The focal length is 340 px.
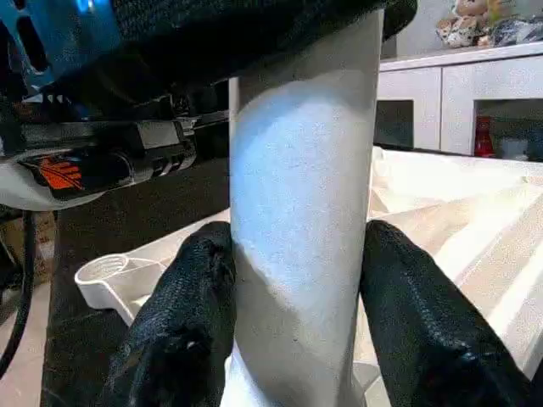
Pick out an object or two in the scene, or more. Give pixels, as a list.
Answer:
- leg (302, 213)

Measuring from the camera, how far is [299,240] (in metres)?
0.085
